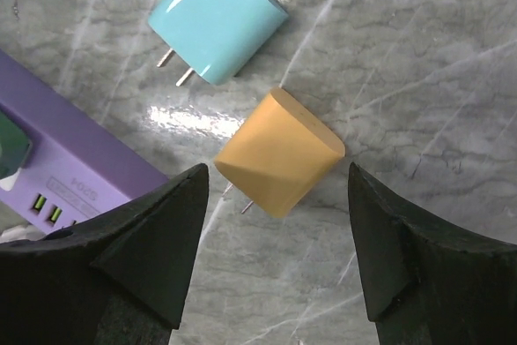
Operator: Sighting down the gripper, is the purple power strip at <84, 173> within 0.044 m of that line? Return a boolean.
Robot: False
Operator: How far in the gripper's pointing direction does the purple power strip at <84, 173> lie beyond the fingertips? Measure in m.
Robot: I'd say 0.005 m.
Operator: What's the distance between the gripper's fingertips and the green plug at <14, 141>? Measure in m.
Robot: roughly 0.115 m
